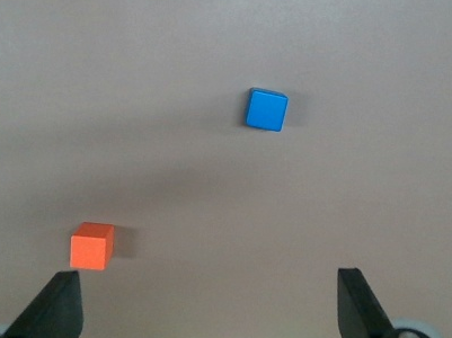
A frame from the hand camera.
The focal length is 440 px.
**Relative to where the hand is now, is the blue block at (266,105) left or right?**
The blue block at (266,105)? right.

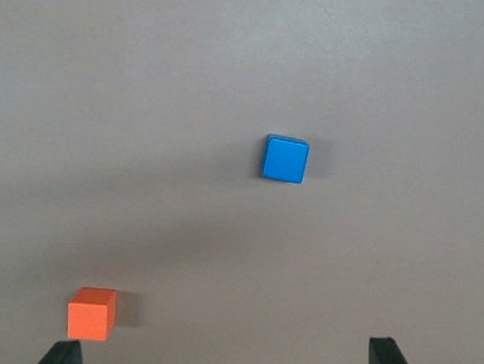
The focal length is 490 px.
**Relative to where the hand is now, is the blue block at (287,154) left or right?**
The blue block at (287,154)? right.

